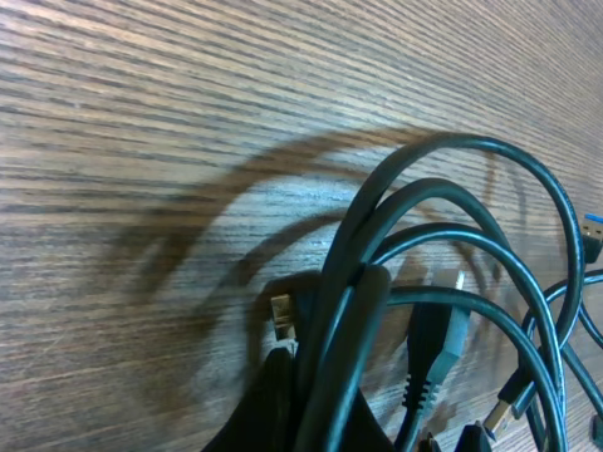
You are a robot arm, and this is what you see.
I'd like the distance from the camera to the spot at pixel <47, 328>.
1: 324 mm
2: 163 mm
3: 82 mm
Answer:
3: 82 mm
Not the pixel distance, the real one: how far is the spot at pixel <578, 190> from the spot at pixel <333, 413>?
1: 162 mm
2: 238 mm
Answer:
2: 238 mm
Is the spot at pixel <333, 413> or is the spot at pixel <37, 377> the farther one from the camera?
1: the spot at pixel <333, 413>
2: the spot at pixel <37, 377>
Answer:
2: the spot at pixel <37, 377>
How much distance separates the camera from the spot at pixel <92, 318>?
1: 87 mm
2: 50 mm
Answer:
1: 87 mm
